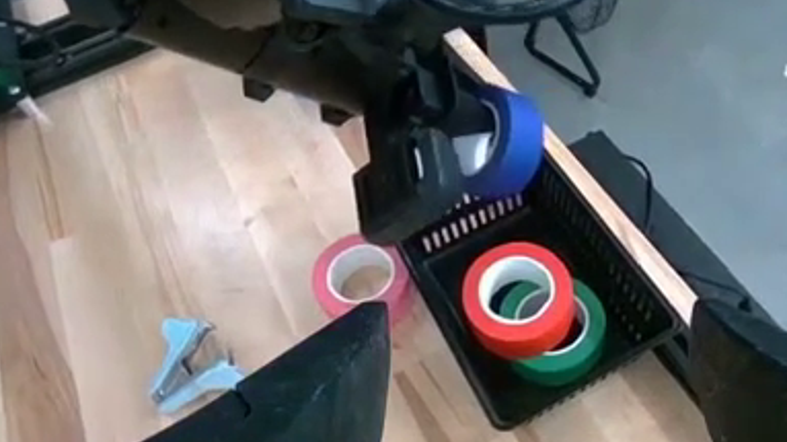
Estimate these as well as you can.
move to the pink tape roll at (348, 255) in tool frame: 10 centimeters left, 12 centimeters down, 30 centimeters forward.
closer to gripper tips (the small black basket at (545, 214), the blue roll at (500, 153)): The blue roll.
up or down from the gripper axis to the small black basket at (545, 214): Down.
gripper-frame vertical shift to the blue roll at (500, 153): 4 centimeters down.
